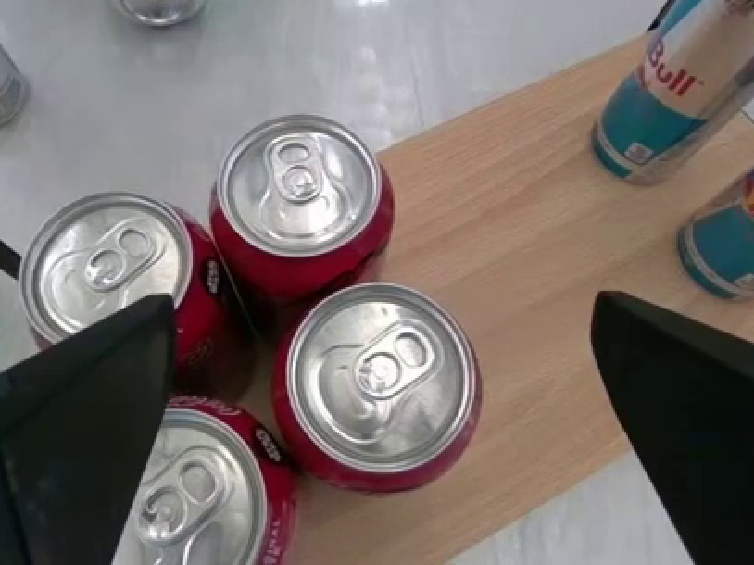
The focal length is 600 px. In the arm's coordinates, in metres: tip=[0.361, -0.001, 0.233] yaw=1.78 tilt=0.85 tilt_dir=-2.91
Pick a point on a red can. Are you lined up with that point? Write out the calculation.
Red can: pixel (375, 367)
Where the gripper would land if it went straight down: (373, 414)
Gap right in the picture ≈ 0.001 m
Gap up in the picture ≈ 0.013 m
Picture right, in the arm's axes = (cos(yaw), sin(yaw)) = (cos(1.78), sin(1.78)) = (-0.208, 0.978)
Picture up, in the arm's axes = (-sin(yaw), cos(yaw)) = (-0.978, -0.208)
Move = gap right · picture right + gap up · picture up = 0.001 · (-0.208, 0.978) + 0.013 · (-0.978, -0.208) = (-0.013, -0.002) m
New position = tip + move = (0.361, -0.001) + (-0.013, -0.002) = (0.348, -0.003) m
Length of the move = √((-0.013)² + (-0.002)²) = 0.013 m
Lined up (within 0.02 m)? 0.013 < 0.02, so yes
